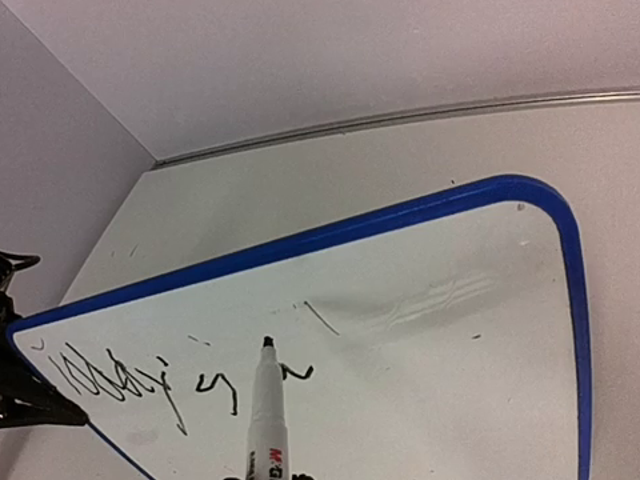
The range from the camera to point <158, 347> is 0.196 m.
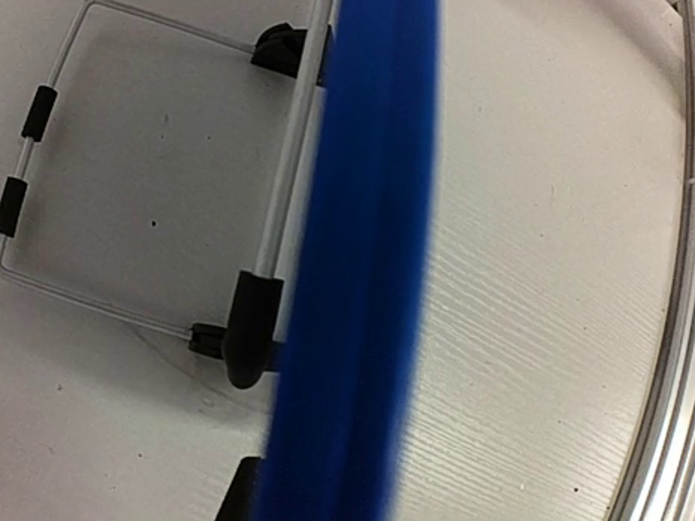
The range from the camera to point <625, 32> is 0.416 m.
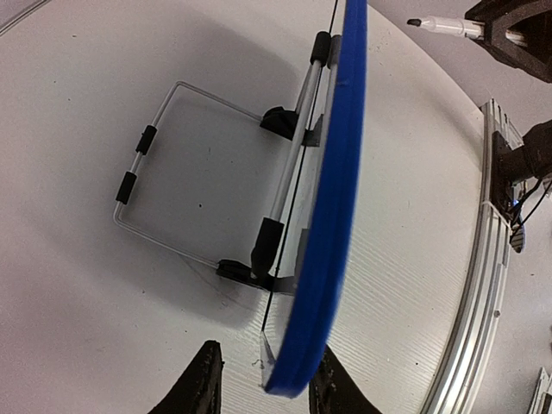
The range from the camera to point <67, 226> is 0.214 m.
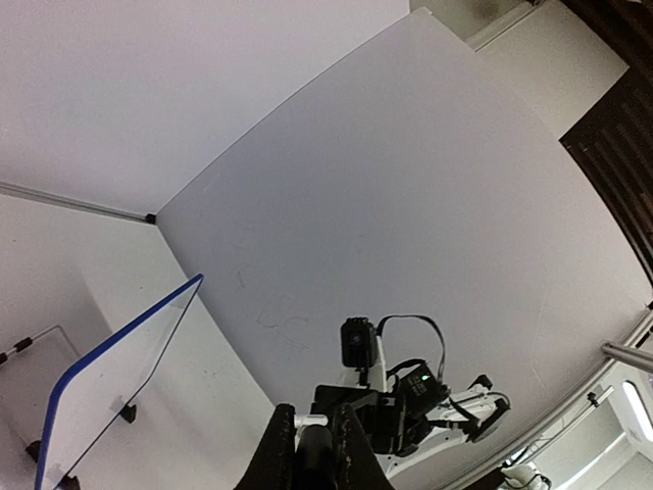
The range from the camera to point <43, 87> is 0.387 m.
